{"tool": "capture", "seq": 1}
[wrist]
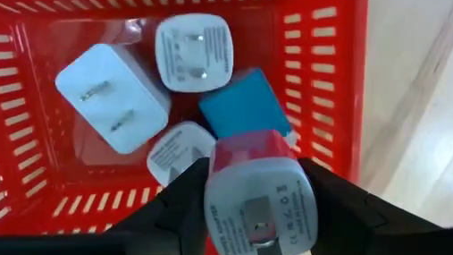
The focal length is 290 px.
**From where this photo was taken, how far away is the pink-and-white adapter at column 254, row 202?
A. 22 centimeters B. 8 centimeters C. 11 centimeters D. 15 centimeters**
B. 8 centimeters

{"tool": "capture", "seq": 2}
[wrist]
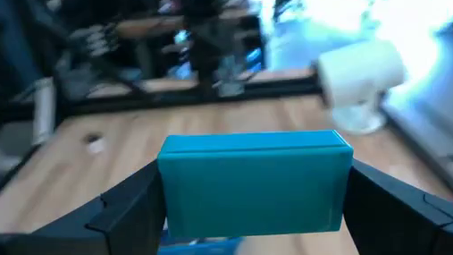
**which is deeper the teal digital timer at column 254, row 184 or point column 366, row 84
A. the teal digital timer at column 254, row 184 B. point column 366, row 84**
B. point column 366, row 84

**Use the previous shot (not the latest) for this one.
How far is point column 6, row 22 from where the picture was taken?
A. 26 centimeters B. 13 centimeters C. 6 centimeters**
B. 13 centimeters

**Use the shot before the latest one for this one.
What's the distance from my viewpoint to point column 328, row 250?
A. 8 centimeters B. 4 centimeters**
A. 8 centimeters

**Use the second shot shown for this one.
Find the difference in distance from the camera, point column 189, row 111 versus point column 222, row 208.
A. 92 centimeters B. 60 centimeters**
B. 60 centimeters

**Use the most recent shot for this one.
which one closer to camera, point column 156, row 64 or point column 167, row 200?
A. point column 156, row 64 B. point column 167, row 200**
B. point column 167, row 200

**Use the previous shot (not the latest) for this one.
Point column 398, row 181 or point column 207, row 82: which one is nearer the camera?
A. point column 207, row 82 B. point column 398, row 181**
A. point column 207, row 82

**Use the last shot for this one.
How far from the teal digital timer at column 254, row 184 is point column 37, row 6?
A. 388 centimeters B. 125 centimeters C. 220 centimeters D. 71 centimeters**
D. 71 centimeters

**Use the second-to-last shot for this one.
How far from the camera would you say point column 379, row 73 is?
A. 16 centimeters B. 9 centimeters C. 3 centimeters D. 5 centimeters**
A. 16 centimeters

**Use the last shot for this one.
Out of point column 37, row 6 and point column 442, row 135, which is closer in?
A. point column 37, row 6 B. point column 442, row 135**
A. point column 37, row 6

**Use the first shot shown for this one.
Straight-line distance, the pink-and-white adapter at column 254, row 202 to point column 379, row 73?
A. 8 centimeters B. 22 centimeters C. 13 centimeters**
C. 13 centimeters

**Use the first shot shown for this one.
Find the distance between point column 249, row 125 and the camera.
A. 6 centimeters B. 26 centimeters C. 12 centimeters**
C. 12 centimeters

